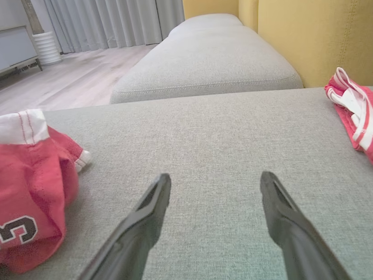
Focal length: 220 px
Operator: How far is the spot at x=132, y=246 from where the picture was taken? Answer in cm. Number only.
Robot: 7.0
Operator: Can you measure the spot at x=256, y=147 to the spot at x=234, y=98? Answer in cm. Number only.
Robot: 16.1
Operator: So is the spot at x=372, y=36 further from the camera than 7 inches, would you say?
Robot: yes
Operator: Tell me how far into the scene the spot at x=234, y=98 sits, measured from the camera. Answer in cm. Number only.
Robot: 37.9
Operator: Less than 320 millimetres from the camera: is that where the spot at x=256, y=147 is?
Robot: yes
